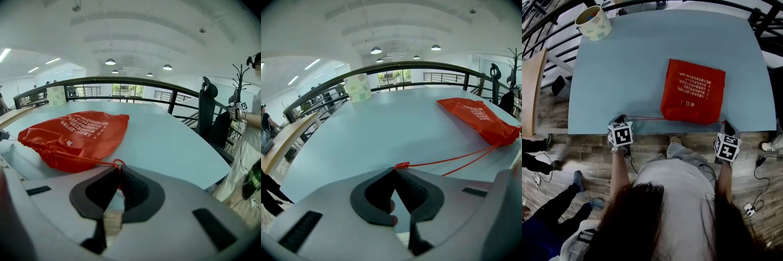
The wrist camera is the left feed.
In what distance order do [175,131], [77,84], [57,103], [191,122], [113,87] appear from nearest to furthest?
[175,131]
[57,103]
[77,84]
[191,122]
[113,87]

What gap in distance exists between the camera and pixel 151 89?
5783 millimetres

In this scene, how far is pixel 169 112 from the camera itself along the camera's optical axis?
992 millimetres

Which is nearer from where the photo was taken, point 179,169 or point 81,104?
point 179,169

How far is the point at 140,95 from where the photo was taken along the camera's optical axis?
19.377 ft

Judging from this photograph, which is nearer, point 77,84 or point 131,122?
point 131,122

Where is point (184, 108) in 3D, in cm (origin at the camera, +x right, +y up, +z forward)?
(205.0, 79.4, 257.8)

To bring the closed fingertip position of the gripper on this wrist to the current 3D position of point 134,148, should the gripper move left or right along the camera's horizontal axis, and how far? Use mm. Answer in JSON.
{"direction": "right", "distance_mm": 29}

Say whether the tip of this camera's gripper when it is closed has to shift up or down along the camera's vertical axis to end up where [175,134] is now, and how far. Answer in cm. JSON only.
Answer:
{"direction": "up", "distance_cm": 3.2}

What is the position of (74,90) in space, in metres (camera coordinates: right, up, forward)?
(-2.928, 2.176, 3.135)

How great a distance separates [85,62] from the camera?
3.029 m

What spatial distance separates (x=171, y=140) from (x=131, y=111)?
308 millimetres

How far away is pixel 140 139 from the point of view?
23.5 centimetres

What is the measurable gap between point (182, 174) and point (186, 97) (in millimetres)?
5088

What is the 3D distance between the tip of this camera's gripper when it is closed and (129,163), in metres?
0.056

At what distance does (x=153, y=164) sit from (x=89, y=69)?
5.960 meters

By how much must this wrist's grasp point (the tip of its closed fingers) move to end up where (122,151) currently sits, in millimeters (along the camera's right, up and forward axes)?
(0, -1, 76)

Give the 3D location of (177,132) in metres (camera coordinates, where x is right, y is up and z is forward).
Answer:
(0.202, -0.011, 0.303)

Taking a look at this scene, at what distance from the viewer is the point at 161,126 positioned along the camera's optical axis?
330 millimetres

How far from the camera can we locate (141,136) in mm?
248

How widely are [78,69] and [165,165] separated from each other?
6081 mm

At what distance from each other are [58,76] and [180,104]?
6635 millimetres

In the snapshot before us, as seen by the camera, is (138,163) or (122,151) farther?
(122,151)

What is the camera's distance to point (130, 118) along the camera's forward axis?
1.245 ft

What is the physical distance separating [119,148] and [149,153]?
0.079m

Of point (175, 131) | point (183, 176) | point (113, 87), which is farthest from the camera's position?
point (113, 87)

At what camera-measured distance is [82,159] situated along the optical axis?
12.5 centimetres
